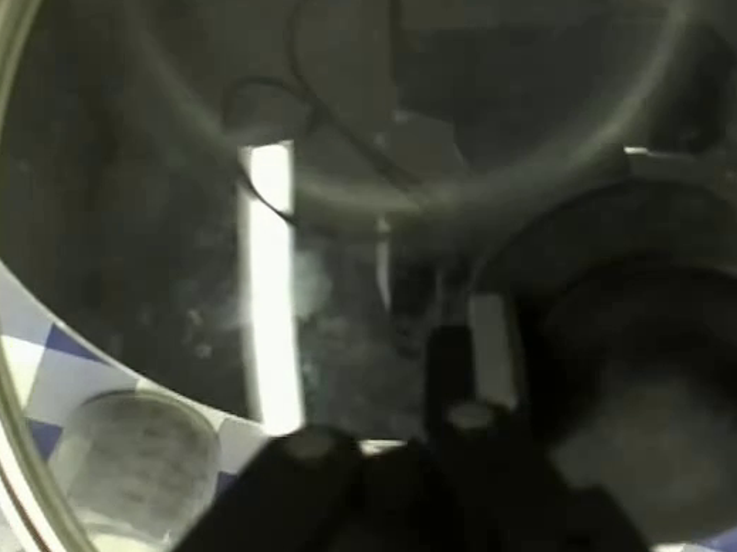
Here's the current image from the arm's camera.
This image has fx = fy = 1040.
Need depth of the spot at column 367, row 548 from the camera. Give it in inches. around 4.6 inches
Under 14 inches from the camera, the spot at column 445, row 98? yes
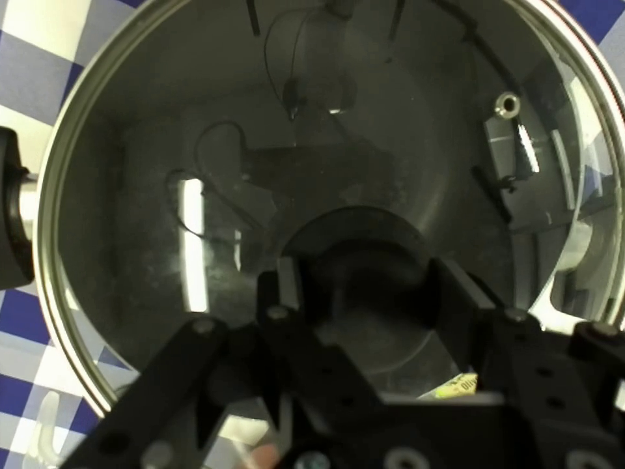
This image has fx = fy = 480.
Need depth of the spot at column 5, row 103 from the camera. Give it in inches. around 11.1 inches
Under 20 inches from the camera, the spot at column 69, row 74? yes
